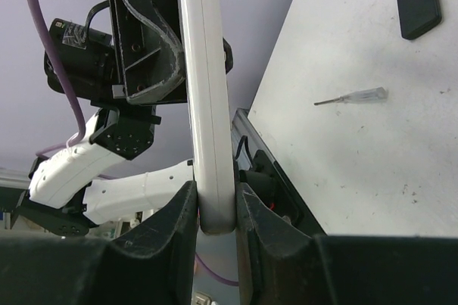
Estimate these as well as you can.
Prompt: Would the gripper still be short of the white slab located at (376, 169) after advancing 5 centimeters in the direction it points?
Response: Yes.

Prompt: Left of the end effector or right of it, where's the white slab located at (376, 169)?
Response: Right.

